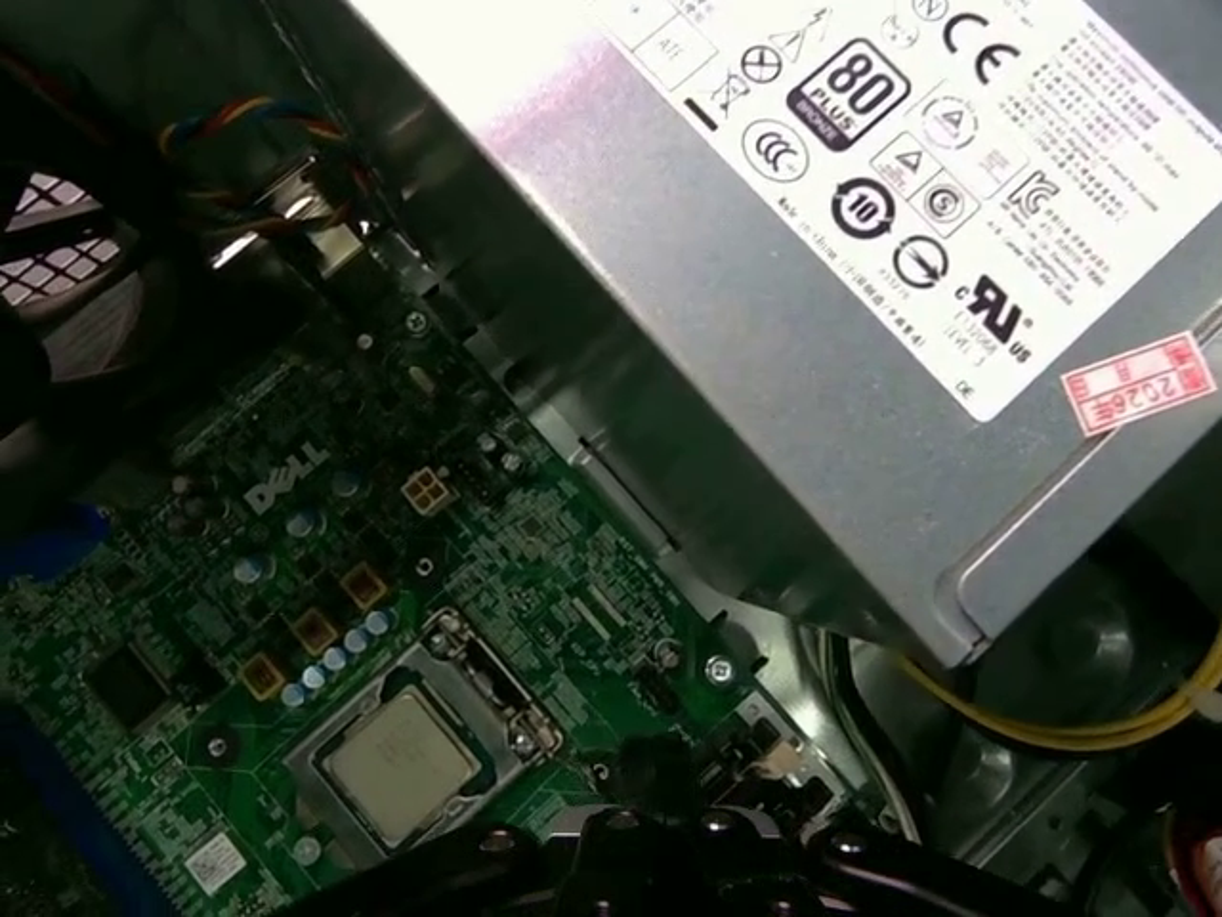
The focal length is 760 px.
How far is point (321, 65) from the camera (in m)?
0.128
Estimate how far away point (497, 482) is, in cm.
21.9
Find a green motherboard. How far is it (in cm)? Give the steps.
Position in the image: (375, 631)
Edge pixels: (123, 836), (575, 477)
Apparent size = sqrt((575 - 123)^2 + (836 - 477)^2) = 577 px
Actual size: about 15.9 cm
Depth = focal length * actual size / apparent size = 760 * 15.9 / 577 = 20.9 cm
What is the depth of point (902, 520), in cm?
7.6
